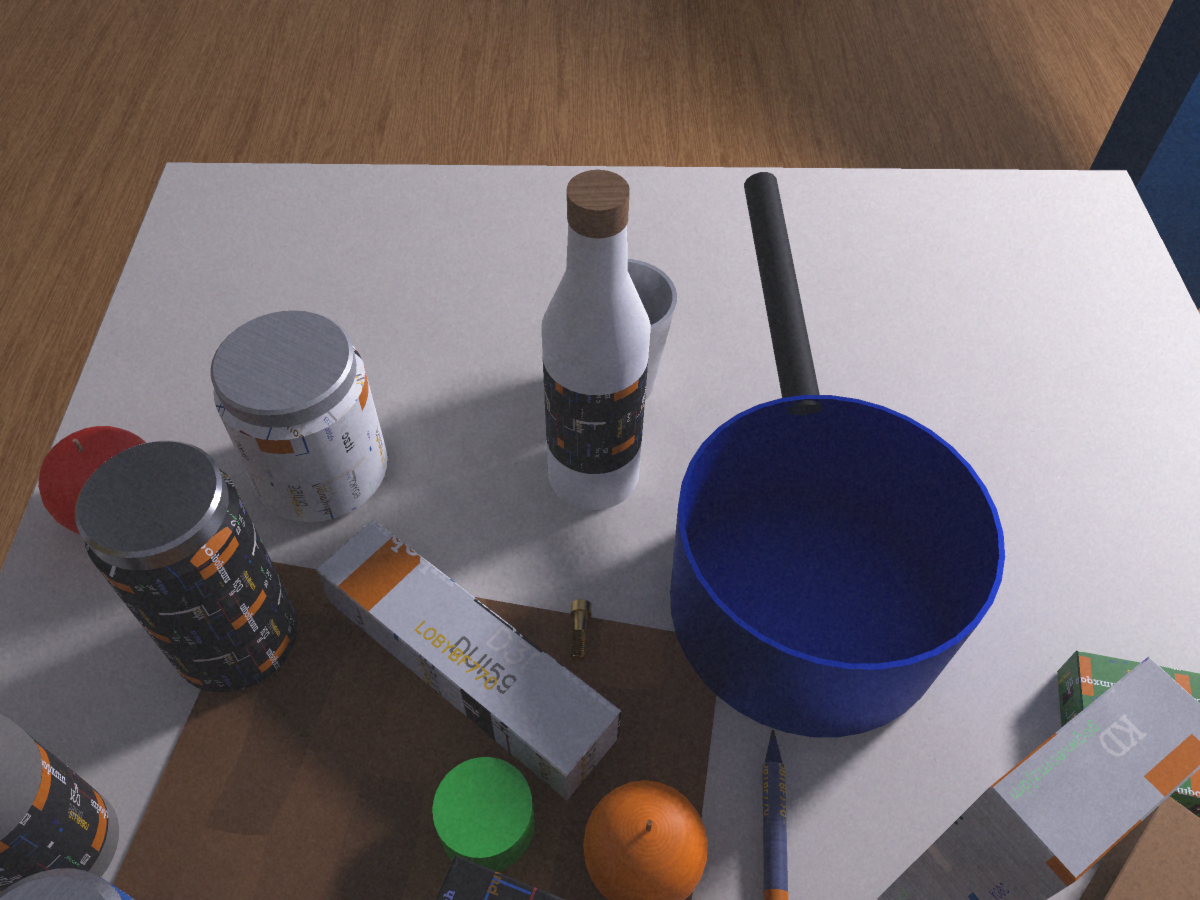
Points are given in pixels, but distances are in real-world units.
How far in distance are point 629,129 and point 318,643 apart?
5.707 ft

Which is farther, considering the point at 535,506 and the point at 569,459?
the point at 535,506

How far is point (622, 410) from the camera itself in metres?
0.565

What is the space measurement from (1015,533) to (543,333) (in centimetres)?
33.1

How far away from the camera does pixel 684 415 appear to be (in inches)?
27.05

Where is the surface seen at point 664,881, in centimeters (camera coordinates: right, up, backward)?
(3.0, -19.9, -45.9)

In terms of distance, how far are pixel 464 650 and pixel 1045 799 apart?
0.962ft

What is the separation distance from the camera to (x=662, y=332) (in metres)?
0.632

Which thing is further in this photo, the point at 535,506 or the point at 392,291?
the point at 392,291

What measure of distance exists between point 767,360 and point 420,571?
0.302 m

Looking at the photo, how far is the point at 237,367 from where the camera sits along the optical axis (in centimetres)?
56.1

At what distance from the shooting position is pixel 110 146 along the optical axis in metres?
2.051

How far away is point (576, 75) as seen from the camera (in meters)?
2.227

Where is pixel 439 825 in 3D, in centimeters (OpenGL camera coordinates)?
(-7.9, -18.5, -48.9)

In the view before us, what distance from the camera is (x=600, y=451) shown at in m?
0.589

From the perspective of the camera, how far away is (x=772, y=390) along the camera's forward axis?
2.302ft

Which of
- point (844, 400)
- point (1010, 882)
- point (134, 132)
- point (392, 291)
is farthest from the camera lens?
point (134, 132)
